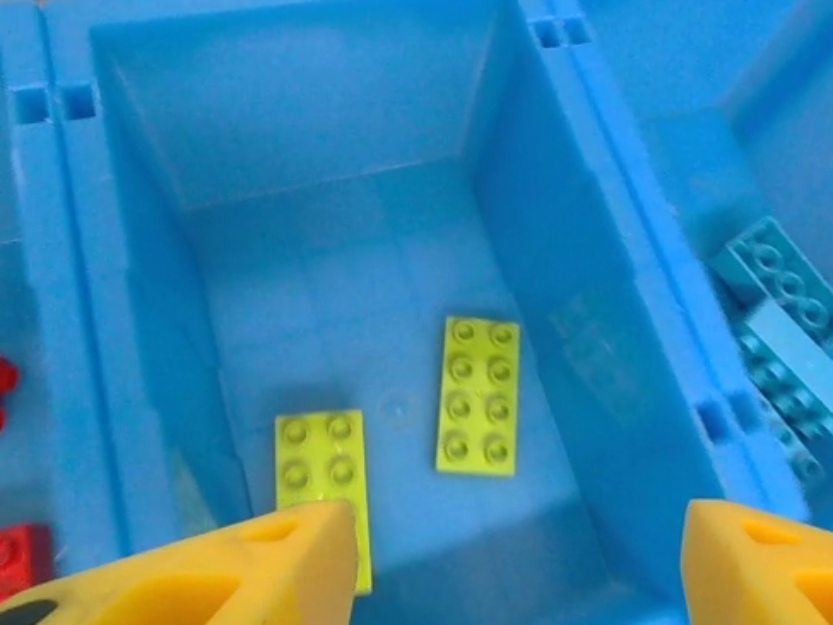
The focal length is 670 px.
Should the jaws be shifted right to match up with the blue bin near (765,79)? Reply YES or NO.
YES.

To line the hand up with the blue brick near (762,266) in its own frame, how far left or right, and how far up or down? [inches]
right 4.5 and down 2.2

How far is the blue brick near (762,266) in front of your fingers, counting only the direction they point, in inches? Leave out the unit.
8.7

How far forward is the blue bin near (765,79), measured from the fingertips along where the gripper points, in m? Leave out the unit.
0.278

